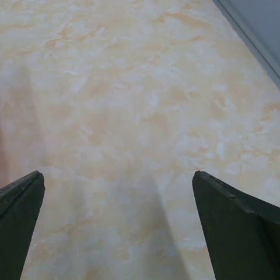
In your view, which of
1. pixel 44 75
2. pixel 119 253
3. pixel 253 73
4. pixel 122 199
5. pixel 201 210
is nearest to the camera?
pixel 201 210

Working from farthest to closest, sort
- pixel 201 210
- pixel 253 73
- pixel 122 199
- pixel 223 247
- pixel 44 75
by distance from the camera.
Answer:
pixel 253 73, pixel 44 75, pixel 122 199, pixel 201 210, pixel 223 247

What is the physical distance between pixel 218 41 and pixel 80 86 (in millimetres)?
187

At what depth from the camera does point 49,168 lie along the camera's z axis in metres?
0.219

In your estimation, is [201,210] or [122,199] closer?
[201,210]

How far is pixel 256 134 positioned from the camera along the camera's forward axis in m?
0.254

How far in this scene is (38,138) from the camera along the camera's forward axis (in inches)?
9.25

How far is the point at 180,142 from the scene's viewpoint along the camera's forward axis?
243 millimetres

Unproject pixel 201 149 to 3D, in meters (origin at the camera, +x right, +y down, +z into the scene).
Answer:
(0.057, 0.009, 0.240)

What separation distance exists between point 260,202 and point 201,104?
0.602 ft

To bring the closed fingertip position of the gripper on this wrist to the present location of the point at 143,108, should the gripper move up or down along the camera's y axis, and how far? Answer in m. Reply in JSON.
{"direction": "up", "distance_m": 0.054}

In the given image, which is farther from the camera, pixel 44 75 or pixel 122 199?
pixel 44 75

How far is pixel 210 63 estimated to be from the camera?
0.305m

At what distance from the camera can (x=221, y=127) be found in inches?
10.05

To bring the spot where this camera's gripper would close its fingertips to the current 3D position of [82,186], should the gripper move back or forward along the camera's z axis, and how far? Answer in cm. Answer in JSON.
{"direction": "forward", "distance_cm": 6.5}

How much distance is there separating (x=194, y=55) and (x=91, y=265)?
10.06 inches

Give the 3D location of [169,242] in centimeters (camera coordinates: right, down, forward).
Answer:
(2.2, 7.9, 19.5)

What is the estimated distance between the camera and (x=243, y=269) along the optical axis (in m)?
0.092

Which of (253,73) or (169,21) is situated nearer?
(253,73)

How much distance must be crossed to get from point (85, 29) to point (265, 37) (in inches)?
10.29

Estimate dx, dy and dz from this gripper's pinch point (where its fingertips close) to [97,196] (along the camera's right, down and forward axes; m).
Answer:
(-0.024, 0.026, 0.061)

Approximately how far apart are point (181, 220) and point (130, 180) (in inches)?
2.10

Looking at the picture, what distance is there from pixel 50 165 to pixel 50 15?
23.0 cm

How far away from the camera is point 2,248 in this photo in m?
0.094

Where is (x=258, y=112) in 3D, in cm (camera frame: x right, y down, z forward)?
(12.3, -2.9, 26.9)

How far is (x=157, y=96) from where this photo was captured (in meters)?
0.271

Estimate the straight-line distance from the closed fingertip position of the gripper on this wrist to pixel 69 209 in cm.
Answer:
7.8
